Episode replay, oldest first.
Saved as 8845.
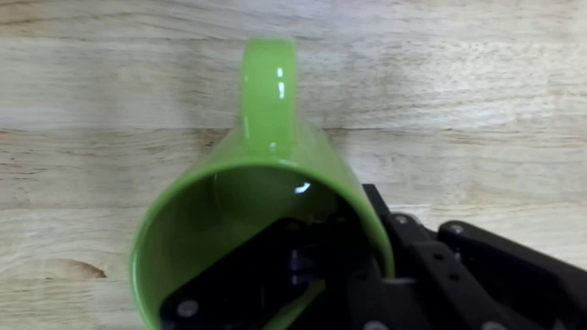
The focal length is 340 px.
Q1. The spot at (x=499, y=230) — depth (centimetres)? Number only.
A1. 23.6

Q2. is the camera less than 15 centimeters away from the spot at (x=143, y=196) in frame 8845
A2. no

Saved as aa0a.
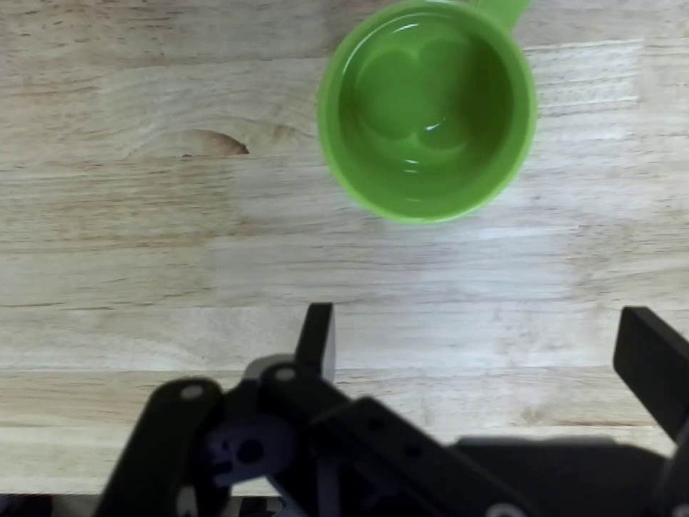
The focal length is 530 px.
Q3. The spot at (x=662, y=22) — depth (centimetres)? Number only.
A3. 26.3

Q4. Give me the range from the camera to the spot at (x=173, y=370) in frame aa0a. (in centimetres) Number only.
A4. 39.1

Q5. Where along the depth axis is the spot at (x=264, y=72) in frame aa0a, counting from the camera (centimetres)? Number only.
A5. 29.8

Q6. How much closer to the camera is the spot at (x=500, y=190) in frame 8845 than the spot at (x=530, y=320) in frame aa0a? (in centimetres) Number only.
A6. 11.5

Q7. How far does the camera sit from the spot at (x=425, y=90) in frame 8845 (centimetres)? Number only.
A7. 20.5

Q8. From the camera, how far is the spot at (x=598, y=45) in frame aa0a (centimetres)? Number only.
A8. 27.1

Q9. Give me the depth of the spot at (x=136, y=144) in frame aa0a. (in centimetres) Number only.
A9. 32.5

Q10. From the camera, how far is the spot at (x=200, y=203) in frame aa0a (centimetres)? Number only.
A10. 33.5

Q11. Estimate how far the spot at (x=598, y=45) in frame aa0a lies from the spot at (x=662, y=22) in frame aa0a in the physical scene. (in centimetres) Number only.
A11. 3.2

